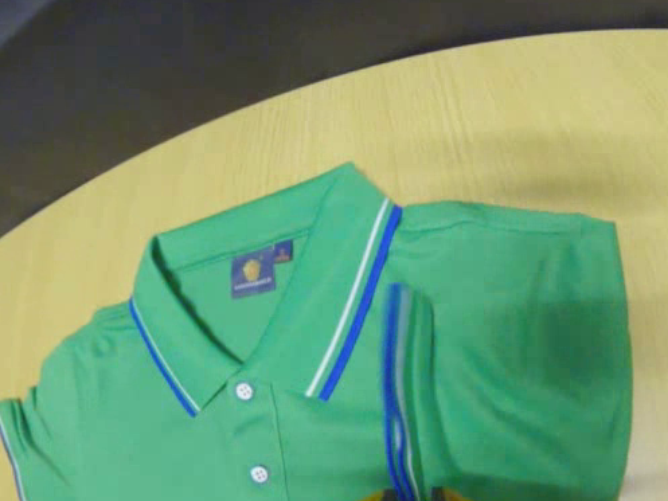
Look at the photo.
Input: How far away from the viewer does the surface at column 219, row 202 sit?
Output: 26.9 centimeters.
Input: Report the depth value at the surface at column 481, row 130.
Output: 21.7 centimeters.
Input: Estimate the camera's range to the surface at column 348, row 83.
Output: 27.3 centimeters.
Input: How far does the camera sit from the surface at column 495, row 276?
Output: 17.5 centimeters.
Input: What is the distance between the camera and the surface at column 562, row 108?
Output: 20.4 centimeters.
Input: Depth ordering question: the surface at column 96, row 214 in front of the surface at column 476, row 51 relative to the camera? Return a boolean.
Output: False
Input: dist the surface at column 96, row 214 to the surface at column 495, row 276?
Output: 32.6 centimeters.
